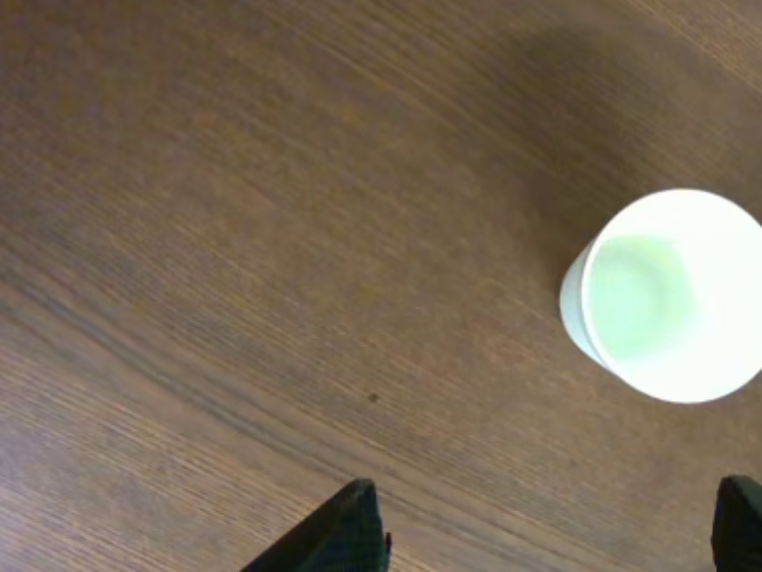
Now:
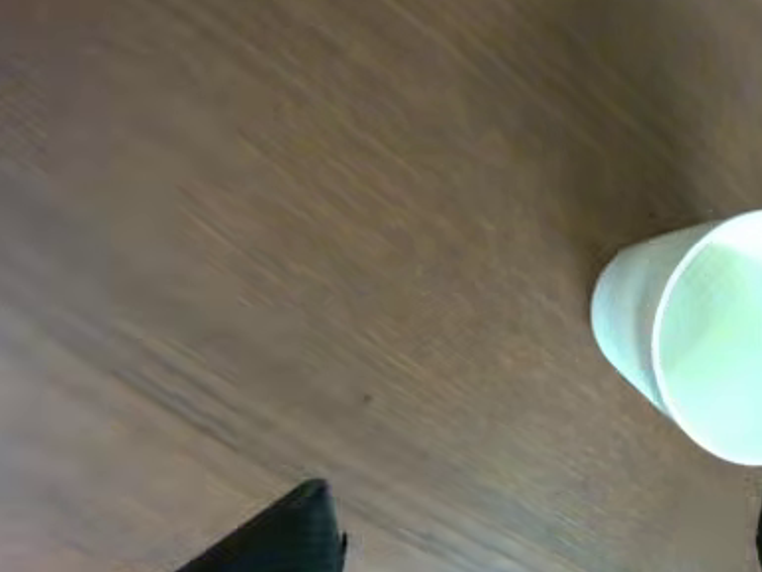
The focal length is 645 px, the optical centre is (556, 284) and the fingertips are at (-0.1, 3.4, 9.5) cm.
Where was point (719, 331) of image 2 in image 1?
[671, 309]
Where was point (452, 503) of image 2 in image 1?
[456, 485]
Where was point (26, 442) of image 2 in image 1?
[99, 447]
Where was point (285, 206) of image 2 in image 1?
[297, 244]
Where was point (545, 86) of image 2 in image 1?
[502, 126]
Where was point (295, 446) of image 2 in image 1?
[318, 441]
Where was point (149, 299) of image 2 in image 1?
[194, 326]
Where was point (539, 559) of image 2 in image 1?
[539, 533]
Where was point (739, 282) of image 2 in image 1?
[677, 264]
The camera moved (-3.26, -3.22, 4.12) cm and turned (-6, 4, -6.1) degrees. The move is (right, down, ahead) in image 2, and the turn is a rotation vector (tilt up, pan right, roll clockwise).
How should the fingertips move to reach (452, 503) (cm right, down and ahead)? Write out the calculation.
In image 1: (456, 485)
Lens distortion: small
Without the rotation = (456, 485) rotated by (6, -4, 6.1) degrees = (395, 402)
Parallax in y = 402 − 503 = -101 px
Pixels from centre = 402 − 284 = 118 px
Depth = (focal length × move down − pixels from centre × move ahead) / parallax = (645 × (-3.22) − 118 × 4.12) / (-101) = (-2076.9 − 486.16) / (-101) = -2563.06 / (-101) = 25.4 cm
Right of the camera = (x − centre x) × depth / focal length = (452 − 556) × 25.4 / 645 = -4.1 cm
Down from the camera = (y − centre y) × depth / focal length = (503 − 284) × 25.4 / 645 = 8.6 cm
From the fingertips = (right, down, depth) − fingertips = (-4.1, 8.6, 25.4) − (-0.1, 3.4, 9.5) = (-4.0, 5.2, 15.9) cm
Between the fingers? no
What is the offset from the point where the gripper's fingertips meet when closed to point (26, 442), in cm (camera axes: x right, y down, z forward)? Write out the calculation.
In image 1: (99, 447)
Lens distortion: small
Without the rotation = (99, 447) rotated by (6, -4, 6.1) degrees = (25, 330)
Parallax in y = 330 − 442 = -112 px
Pixels from centre = 330 − 284 = 46 px
Depth = (focal length × move down − pixels from centre × move ahead) / parallax = (645 × (-3.22) − 46 × 4.12) / (-112) = (-2076.9 − 189.52) / (-112) = -2266.42 / (-112) = 20.2 cm
Right of the camera ≈ -16.8 cm
Down from the camera ≈ 5.1 cm
From the fingertips = (right, down, depth) − fingertips = (-16.8, 5.1, 20.2) − (-0.1, 3.4, 9.5) = (-16.7, 1.7, 10.7) cm
Between the fingers? no
